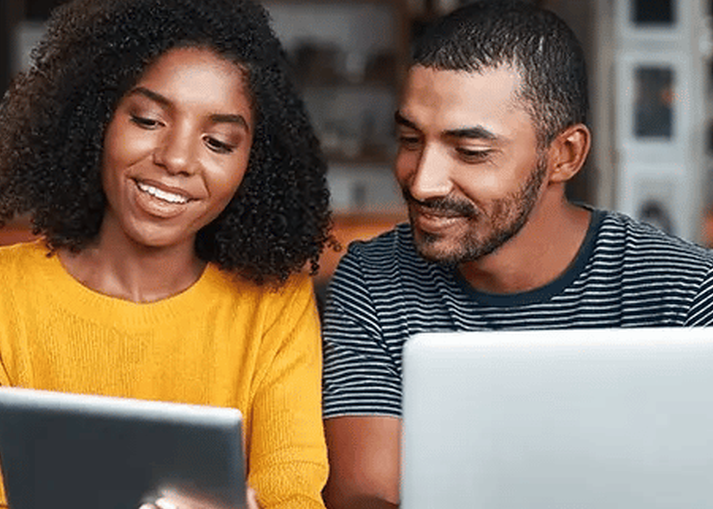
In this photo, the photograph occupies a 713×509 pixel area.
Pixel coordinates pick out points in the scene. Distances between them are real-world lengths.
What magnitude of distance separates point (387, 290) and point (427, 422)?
0.72m

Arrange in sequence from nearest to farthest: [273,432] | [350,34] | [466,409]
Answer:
[466,409] → [273,432] → [350,34]

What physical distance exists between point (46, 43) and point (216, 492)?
887 millimetres

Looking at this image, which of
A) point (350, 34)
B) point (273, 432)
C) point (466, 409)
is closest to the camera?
point (466, 409)

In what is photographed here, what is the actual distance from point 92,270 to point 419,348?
79 centimetres

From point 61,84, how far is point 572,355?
94cm

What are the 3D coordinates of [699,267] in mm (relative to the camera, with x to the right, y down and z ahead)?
(421, 16, 1779)

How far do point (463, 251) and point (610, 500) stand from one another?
62cm

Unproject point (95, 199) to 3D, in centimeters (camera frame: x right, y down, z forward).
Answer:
(-32, -7, 181)

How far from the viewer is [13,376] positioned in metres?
1.67

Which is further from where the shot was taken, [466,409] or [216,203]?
[216,203]

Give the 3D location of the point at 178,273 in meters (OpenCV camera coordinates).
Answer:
(-0.22, 0.02, 1.77)

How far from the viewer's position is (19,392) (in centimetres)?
114

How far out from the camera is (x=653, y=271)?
70.0 inches

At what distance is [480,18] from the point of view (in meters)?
1.74

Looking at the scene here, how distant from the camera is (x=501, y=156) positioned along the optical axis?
1693 millimetres

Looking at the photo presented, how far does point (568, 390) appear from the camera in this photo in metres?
1.09

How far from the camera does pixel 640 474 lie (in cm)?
111

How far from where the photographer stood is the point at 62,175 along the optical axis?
182cm

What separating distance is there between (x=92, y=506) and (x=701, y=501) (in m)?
0.48

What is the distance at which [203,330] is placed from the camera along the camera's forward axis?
5.70 feet

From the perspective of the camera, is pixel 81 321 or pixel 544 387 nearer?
pixel 544 387

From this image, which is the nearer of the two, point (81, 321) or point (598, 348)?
point (598, 348)
